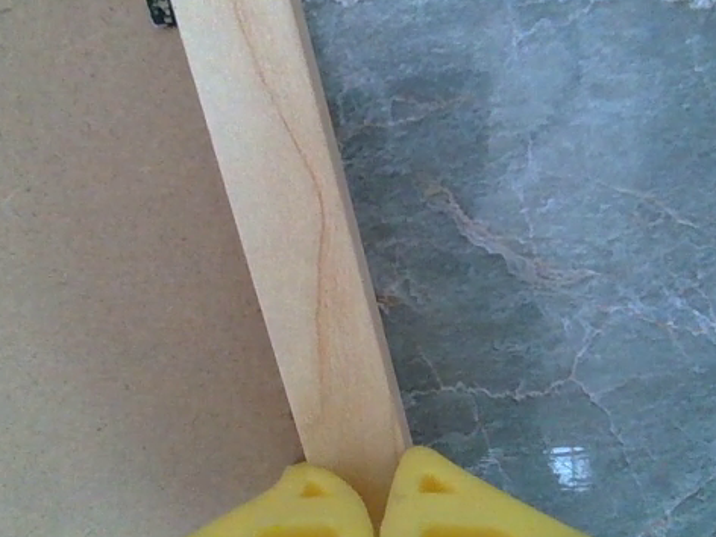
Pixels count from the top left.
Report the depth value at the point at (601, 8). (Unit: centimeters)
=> About 8.7 cm.
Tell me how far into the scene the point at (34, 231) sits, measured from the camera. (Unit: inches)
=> That's 4.0 in.
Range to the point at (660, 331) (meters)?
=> Estimated at 0.098 m.
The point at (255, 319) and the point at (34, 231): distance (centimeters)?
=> Best guess: 4.0 cm.
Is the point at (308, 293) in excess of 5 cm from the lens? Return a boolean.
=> true
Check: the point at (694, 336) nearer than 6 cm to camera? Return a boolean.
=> false
